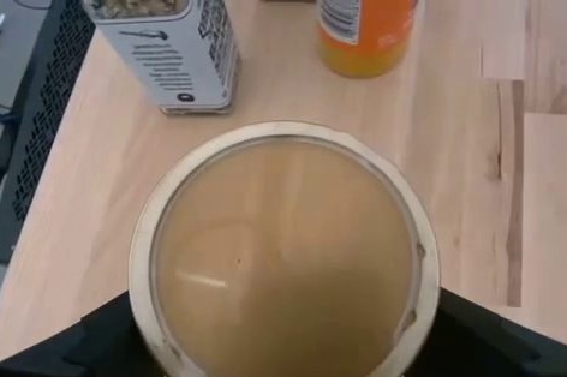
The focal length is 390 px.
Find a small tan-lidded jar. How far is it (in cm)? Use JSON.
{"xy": [285, 257], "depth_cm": 7.8}
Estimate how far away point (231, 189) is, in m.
0.081
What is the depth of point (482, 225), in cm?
31.1
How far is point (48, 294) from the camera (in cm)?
20.3
